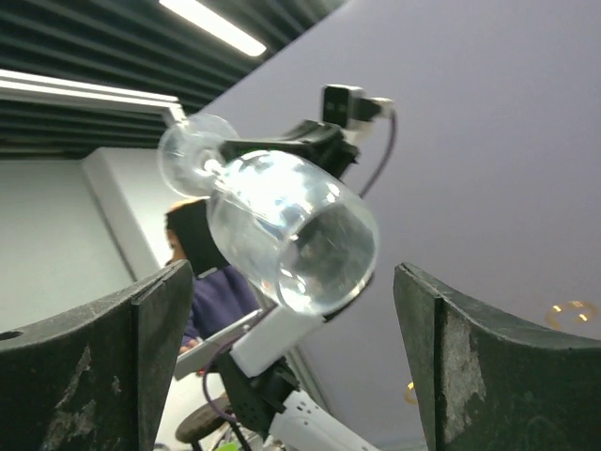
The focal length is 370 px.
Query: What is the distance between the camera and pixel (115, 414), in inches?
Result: 3.4 inches
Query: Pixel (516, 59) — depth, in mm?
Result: 595 millimeters
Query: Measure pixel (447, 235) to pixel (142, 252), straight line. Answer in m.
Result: 3.224 meters
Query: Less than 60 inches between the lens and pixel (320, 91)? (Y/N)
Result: Y
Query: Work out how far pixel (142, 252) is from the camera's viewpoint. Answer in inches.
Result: 132.6 inches
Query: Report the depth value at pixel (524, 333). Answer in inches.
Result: 2.9 inches
